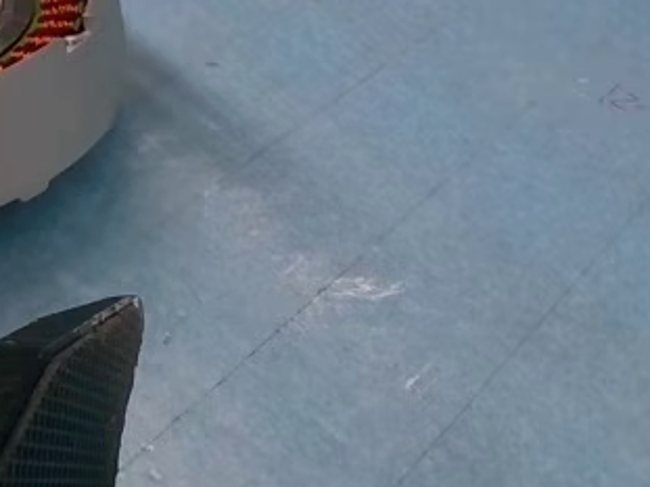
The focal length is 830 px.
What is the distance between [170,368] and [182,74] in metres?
0.086

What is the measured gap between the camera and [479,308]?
0.182m

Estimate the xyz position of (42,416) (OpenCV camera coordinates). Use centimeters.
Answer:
(-2.5, 1.5, 7.4)

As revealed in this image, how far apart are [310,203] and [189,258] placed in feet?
0.105

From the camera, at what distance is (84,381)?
0.085 meters

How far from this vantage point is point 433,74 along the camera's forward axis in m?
0.227

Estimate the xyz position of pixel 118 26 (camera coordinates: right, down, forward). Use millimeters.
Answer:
(-45, -48, 179)

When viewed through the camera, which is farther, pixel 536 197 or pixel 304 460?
pixel 536 197

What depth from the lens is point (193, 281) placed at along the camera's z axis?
0.584 ft

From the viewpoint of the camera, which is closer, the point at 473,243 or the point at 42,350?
the point at 42,350

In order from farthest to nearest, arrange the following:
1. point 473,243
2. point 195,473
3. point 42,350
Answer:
point 473,243 → point 195,473 → point 42,350

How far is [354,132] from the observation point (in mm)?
210

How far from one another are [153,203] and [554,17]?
0.137 m

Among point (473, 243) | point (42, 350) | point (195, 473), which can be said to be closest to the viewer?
point (42, 350)

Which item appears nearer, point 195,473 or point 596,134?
point 195,473

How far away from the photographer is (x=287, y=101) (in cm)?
21.4

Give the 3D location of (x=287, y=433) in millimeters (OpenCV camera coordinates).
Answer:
(-7, 37, 160)

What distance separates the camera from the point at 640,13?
25.4cm

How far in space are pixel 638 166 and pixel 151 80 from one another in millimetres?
129

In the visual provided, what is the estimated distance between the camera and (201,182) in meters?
0.195

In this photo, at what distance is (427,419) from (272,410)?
3.1 centimetres

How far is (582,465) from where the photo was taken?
162mm

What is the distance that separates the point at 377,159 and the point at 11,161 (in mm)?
87
